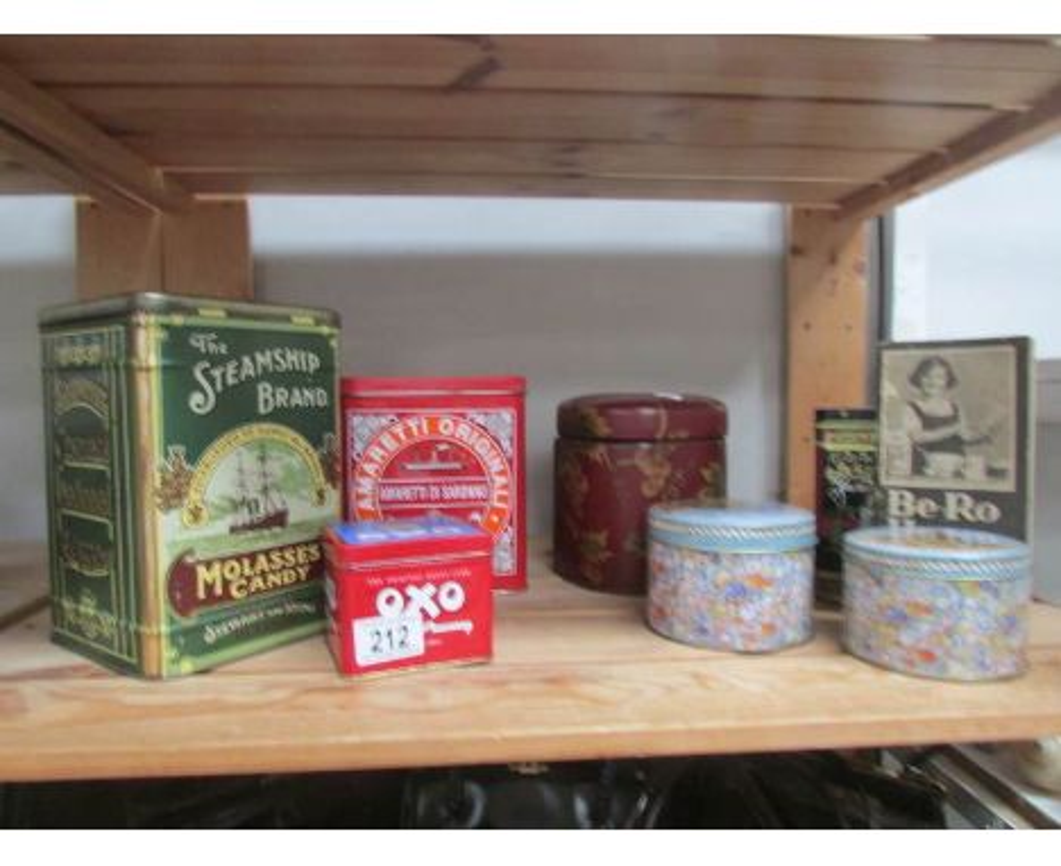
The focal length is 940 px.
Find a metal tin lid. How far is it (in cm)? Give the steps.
Location: (182, 309)
Endpoints: (44, 309), (336, 313)
Size in pixels = √((336 - 44)² + (313 - 309)²) = 292 px
True size ≈ 14.9 cm
Distance from the camera = focal length × true size / size in pixels = 940 × 14.9 / 292 = 48.0 cm
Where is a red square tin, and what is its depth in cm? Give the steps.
Location: (440, 456)
Endpoints: (343, 393), (524, 513)
Size in pixels = √((524 - 343)² + (513 - 393)²) = 217 px
True size ≈ 14.2 cm
Distance from the camera = focal length × true size / size in pixels = 940 × 14.2 / 217 = 61.5 cm
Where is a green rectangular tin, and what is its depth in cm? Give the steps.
Location: (187, 477)
Endpoints: (177, 672), (200, 300)
Size in pixels = √((200 - 177)² + (672 - 300)²) = 373 px
True size ≈ 19.9 cm
Distance from the camera = focal length × true size / size in pixels = 940 × 19.9 / 373 = 50.2 cm
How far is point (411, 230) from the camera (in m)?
0.815
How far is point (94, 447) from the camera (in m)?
0.502
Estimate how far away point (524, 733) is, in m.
0.446
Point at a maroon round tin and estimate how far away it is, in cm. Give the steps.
Location: (629, 479)
Endpoints: (563, 576), (683, 395)
Size in pixels = √((683 - 563)² + (576 - 395)²) = 217 px
True size ≈ 14.5 cm
Distance from the camera = focal length × true size / size in pixels = 940 × 14.5 / 217 = 62.8 cm
